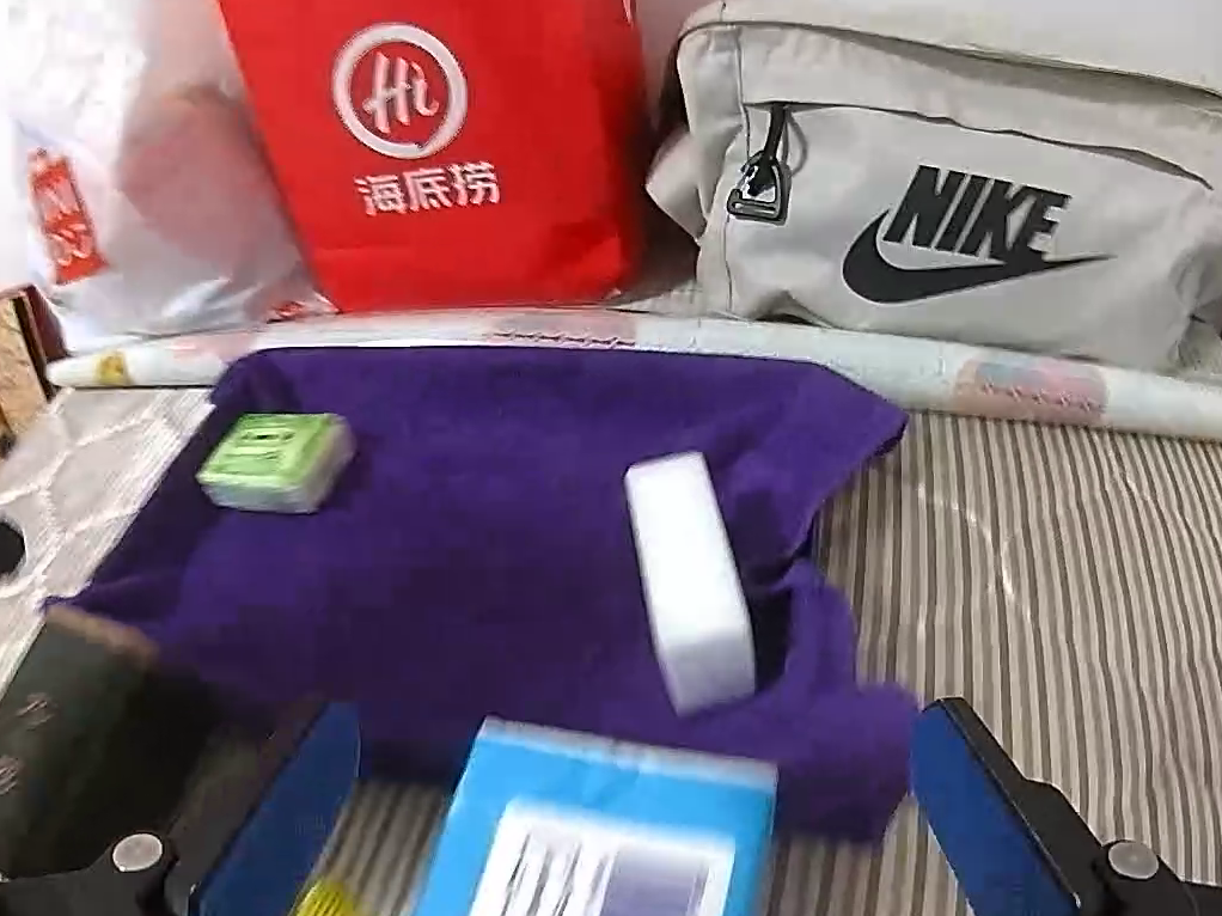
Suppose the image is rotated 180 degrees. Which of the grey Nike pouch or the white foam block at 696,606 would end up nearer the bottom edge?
The grey Nike pouch.
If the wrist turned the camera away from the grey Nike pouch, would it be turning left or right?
Left.
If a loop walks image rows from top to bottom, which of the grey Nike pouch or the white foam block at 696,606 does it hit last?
The white foam block.
